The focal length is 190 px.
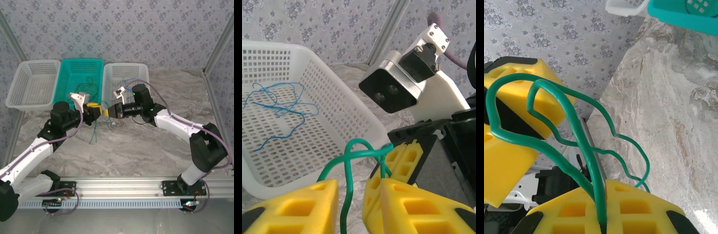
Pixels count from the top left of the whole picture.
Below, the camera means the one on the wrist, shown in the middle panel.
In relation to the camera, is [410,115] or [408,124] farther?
[410,115]

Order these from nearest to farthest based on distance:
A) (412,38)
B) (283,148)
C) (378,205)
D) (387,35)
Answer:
(378,205)
(283,148)
(412,38)
(387,35)

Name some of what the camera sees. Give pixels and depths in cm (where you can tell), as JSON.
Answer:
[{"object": "white basket", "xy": [344, 104], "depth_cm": 42.9}, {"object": "green cable", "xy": [347, 161]}, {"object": "blue cable", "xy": [279, 104]}]

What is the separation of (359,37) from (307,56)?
338mm

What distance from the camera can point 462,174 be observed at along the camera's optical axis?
0.134 meters

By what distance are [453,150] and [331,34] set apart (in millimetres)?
621

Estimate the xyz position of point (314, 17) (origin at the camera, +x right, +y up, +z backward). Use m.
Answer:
(-0.132, 0.296, -0.565)

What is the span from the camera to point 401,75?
139mm

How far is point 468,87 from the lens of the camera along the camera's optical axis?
673 millimetres

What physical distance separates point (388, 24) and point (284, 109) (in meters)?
0.590

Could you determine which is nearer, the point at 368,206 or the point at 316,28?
the point at 368,206

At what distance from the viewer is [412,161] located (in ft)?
0.427

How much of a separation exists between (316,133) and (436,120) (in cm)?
32.8

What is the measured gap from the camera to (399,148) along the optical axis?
5.81 inches

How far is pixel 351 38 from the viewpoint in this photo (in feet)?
2.402

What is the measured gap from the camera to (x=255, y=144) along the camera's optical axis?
1.158 feet

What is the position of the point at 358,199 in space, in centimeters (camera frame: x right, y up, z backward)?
(-0.1, -15.8, -36.8)

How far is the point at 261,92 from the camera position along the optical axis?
17.92 inches
